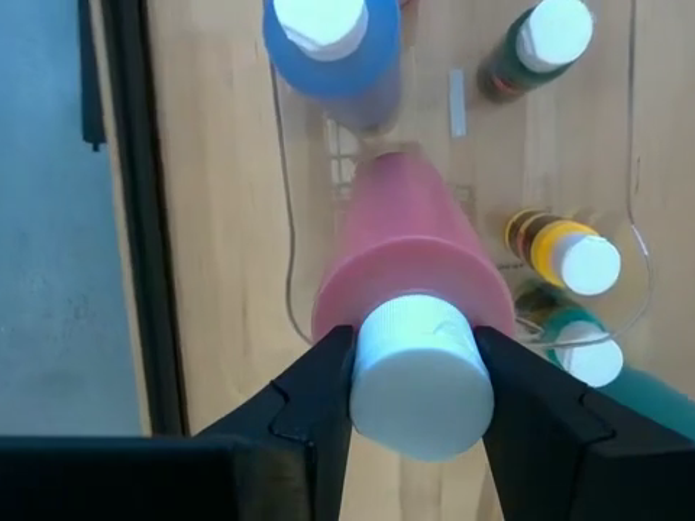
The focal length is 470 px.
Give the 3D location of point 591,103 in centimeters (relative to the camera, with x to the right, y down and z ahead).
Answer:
(15.3, -9.9, 28.7)

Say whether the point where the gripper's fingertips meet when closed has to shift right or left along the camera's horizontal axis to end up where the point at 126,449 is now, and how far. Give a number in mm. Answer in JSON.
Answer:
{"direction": "left", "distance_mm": 32}

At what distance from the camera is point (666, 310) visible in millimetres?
307

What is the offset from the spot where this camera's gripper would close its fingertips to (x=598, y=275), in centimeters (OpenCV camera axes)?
(9.9, -1.3, 9.9)

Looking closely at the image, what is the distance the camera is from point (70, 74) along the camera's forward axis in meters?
1.14

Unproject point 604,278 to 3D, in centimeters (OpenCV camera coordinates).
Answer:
(11.7, 0.8, 20.7)

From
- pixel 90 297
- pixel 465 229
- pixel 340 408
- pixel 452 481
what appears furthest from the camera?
pixel 90 297

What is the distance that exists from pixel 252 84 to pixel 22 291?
1250 mm

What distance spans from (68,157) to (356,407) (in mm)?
1322

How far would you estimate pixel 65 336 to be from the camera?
1.26 meters

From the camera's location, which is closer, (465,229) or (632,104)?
(465,229)

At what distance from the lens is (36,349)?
4.195 feet

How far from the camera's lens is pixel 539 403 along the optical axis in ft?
0.23

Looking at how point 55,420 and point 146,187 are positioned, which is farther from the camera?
point 55,420

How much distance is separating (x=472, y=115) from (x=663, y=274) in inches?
6.58

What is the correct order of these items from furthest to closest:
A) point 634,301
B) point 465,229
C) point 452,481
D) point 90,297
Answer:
1. point 90,297
2. point 452,481
3. point 634,301
4. point 465,229

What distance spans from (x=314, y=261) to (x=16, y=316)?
128.1 cm

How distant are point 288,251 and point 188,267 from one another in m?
0.07

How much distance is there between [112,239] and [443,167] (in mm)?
1114

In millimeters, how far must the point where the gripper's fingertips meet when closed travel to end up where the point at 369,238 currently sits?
27

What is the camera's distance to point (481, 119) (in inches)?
11.65

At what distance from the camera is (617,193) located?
0.971 ft

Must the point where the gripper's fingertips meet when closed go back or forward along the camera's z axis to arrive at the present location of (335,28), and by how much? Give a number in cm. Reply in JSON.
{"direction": "forward", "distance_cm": 3.1}

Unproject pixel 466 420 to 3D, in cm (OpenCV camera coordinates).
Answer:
(2.2, 3.0, 8.6)

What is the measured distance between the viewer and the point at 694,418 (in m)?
0.22

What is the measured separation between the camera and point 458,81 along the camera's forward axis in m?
0.29
